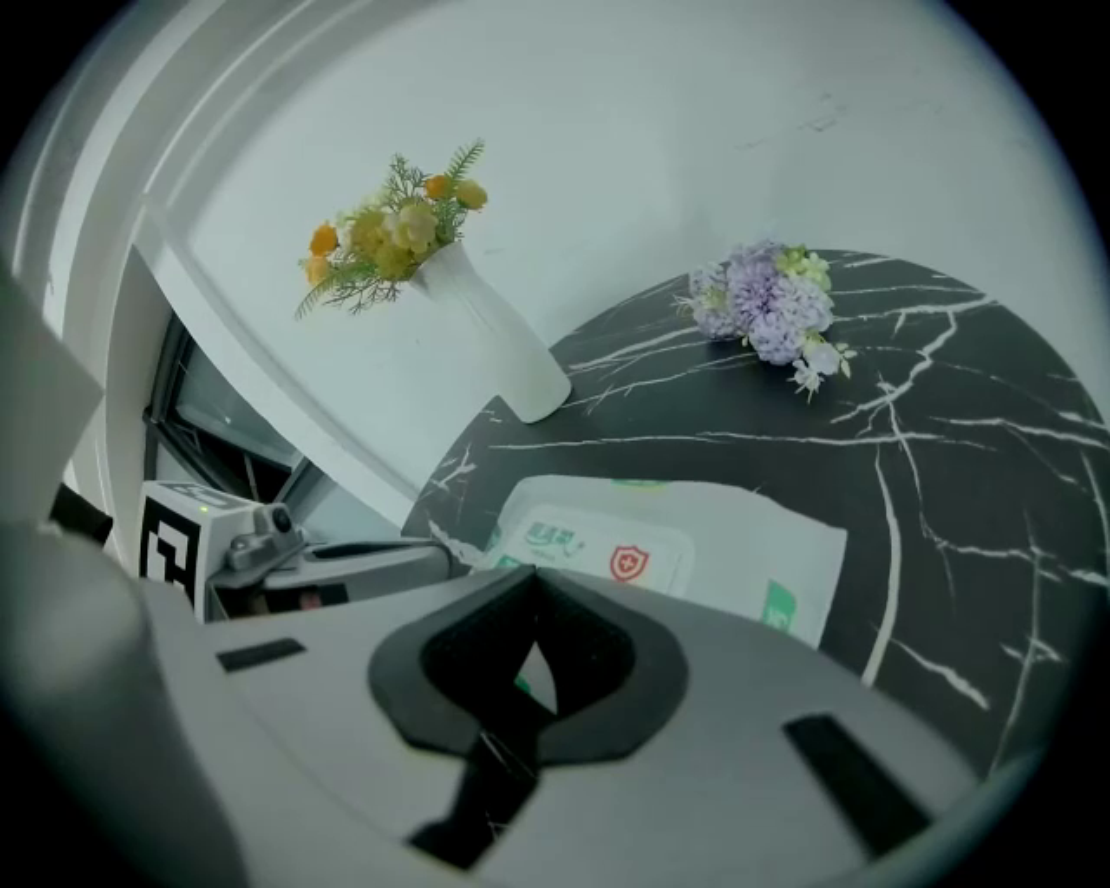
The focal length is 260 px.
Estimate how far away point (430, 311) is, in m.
0.483
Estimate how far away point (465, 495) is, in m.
0.340
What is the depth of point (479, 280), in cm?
27.5
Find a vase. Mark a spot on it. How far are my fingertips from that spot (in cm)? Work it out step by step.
Where the fingertips would meet: at (530, 566), depth ≈ 10.7 cm
Vase: at (495, 337), depth ≈ 29.2 cm
Forward = object depth - fingertip depth = 29.2 - 10.7 = 18.5 cm
Right of the fingertips ≈ -5.4 cm
Down from the fingertips ≈ -17.8 cm
Distance = √(forward² + right² + down²) = √(18.5² + (-5.4)² + (-17.8)²) = 26.2 cm
